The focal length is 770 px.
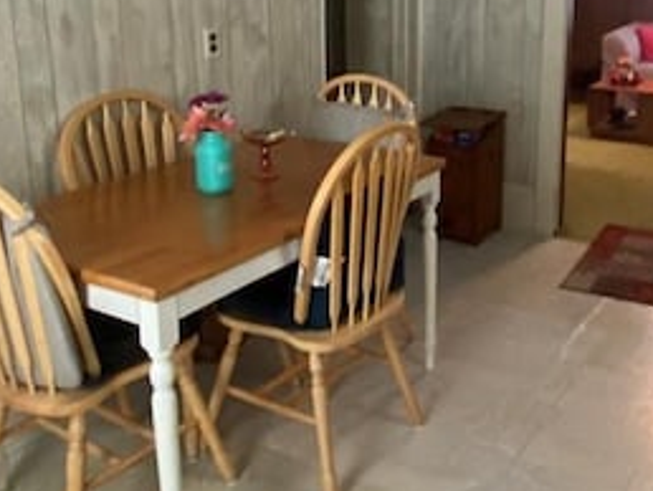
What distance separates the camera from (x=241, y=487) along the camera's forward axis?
229cm

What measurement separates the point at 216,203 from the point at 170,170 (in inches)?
15.2

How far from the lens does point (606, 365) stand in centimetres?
274

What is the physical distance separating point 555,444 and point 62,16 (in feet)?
6.41

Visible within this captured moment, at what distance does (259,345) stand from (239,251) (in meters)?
1.26

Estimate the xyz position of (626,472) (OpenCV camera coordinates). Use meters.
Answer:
(0.85, 0.63, 2.22)

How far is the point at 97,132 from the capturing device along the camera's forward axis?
252cm

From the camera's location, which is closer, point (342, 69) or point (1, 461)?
point (1, 461)

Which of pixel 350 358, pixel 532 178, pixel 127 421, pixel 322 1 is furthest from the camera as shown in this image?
pixel 532 178

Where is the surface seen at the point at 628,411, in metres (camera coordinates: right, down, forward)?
(0.97, 0.52, 2.48)

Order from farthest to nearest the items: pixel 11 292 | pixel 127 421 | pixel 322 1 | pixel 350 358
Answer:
pixel 322 1 > pixel 350 358 > pixel 127 421 > pixel 11 292

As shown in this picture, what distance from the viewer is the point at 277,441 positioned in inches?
97.2

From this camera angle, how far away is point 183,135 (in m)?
2.25

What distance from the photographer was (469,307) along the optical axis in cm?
320

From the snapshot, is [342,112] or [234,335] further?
[342,112]

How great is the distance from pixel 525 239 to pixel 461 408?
4.93 feet

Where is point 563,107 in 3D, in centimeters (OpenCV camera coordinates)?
(117, -68, 365)

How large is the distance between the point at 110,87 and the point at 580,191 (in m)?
3.00

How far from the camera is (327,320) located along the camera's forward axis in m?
2.11

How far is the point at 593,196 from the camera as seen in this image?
444 cm

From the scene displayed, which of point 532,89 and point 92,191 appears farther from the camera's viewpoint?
point 532,89

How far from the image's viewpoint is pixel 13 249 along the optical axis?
1.65 m

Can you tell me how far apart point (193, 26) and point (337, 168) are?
1224 mm
